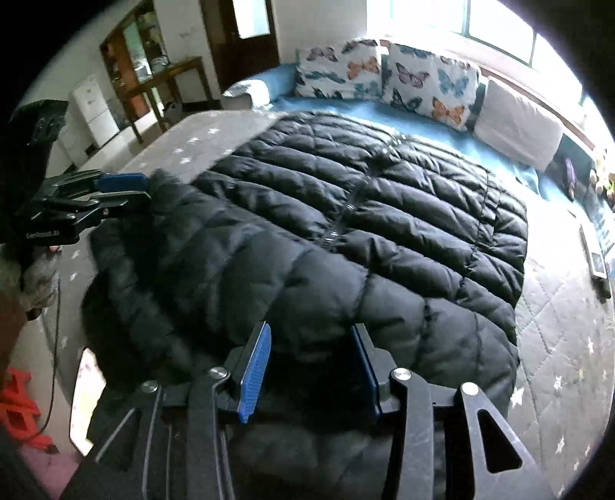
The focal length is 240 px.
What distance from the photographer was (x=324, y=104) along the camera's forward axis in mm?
1054

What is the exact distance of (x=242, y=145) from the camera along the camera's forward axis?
0.31 m

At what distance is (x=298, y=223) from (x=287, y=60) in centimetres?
175.1

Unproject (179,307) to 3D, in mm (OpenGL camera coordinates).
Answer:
(-96, -32, -156)

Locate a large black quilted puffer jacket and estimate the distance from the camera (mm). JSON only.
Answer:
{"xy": [346, 215], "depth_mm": 227}

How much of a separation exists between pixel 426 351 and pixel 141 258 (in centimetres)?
23.6

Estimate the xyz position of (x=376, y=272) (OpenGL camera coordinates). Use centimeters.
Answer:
(5.4, -0.7, -18.7)

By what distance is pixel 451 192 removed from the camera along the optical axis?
0.22 metres

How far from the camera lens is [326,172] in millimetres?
261

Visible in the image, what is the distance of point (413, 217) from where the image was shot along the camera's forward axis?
8.58 inches

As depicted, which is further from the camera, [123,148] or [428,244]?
[123,148]

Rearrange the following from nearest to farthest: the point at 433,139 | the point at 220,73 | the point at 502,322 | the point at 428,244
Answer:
the point at 502,322
the point at 428,244
the point at 433,139
the point at 220,73

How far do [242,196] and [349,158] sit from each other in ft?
0.45

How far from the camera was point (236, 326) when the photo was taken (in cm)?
14.1

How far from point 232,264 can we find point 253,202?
97 millimetres

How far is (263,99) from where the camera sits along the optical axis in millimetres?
996

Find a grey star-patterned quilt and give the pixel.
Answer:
(557, 339)

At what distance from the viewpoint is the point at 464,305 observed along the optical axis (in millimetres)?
152

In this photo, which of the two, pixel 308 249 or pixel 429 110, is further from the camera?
pixel 429 110
